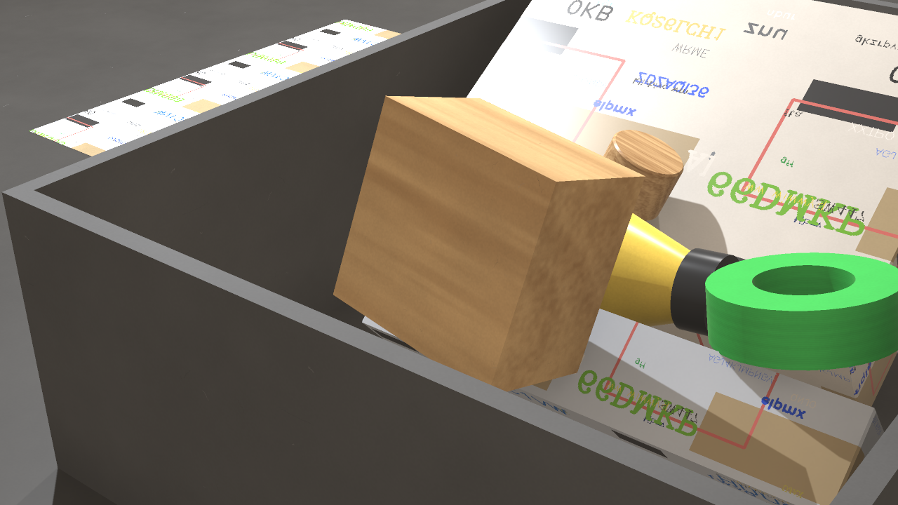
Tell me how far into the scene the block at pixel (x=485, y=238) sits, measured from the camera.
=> about 36.4 centimetres
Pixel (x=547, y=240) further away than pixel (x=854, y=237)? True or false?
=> false
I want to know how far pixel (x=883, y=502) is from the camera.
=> about 28.1 centimetres
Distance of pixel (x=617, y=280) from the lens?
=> about 43.1 centimetres
